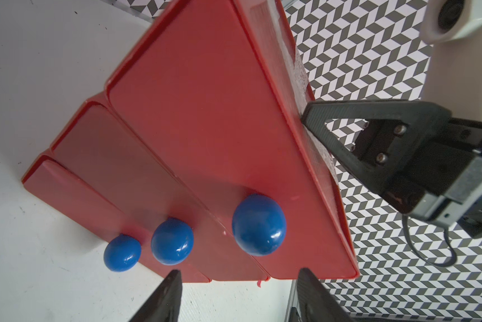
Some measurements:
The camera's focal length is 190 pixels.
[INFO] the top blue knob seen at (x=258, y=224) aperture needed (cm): 3.3
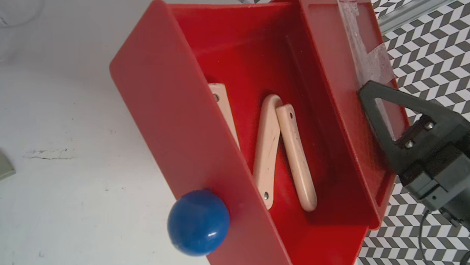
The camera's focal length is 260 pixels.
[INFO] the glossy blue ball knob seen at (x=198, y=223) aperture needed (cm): 2.9
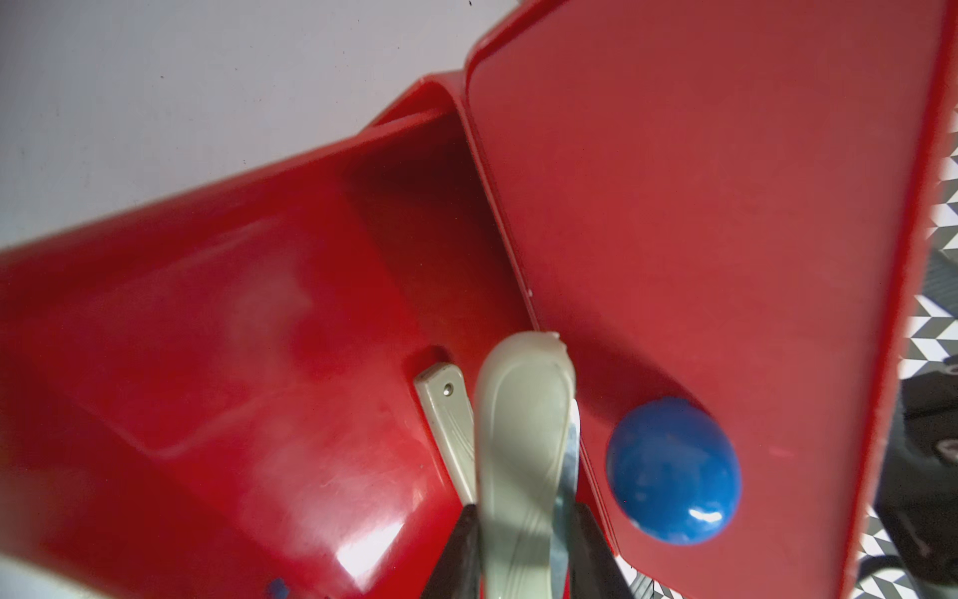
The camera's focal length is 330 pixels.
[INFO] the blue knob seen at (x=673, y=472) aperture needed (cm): 3.1
